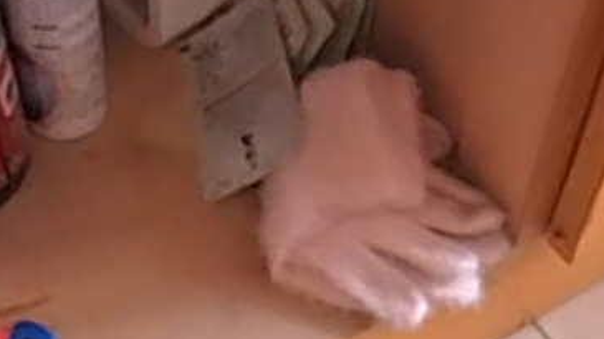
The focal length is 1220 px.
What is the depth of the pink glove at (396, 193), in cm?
59.8
